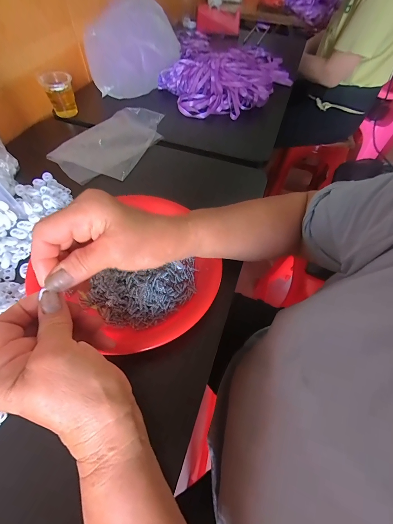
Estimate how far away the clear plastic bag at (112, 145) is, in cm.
47.5
